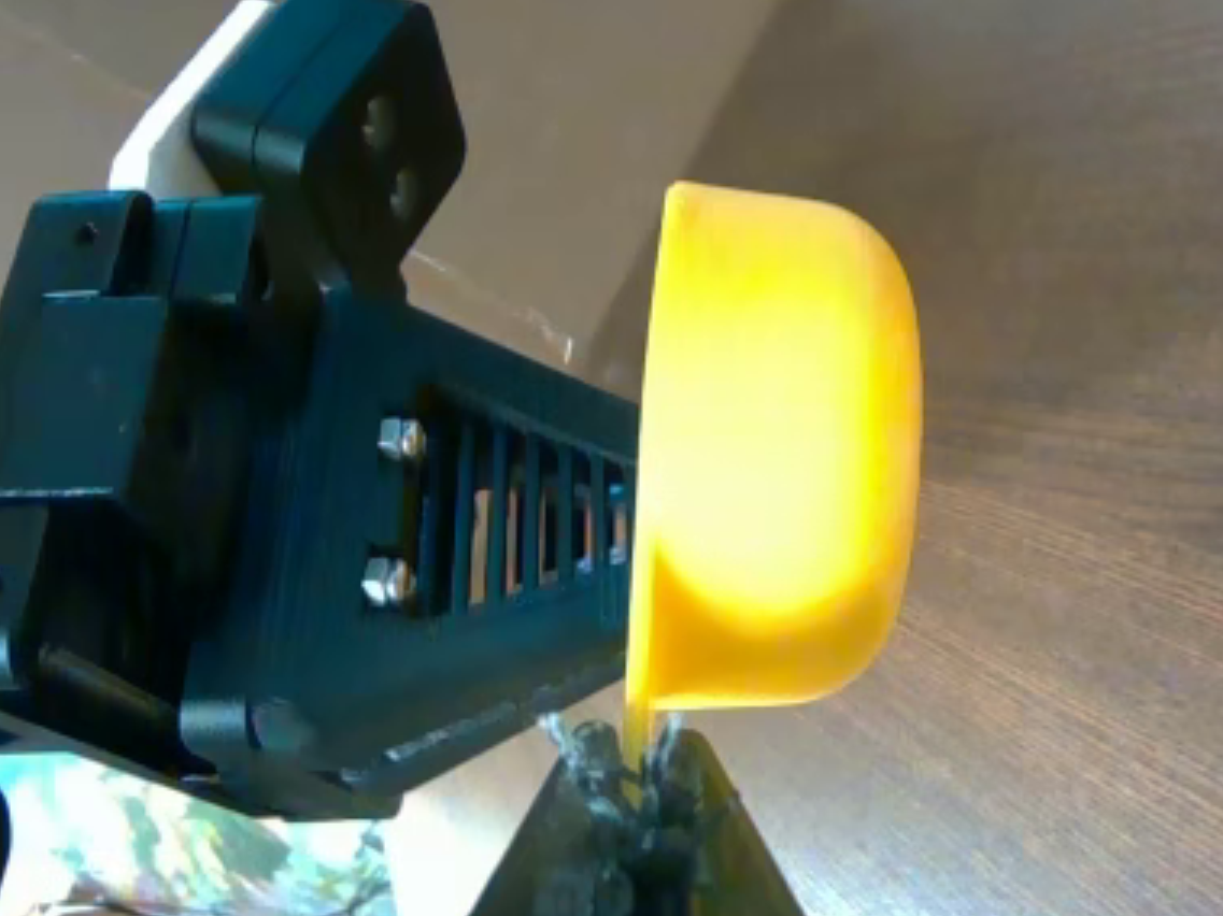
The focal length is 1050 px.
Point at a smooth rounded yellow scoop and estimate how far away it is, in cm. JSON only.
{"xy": [779, 398], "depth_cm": 9.6}
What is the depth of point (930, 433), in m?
0.429
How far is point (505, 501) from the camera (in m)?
0.154
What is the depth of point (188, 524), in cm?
12.5
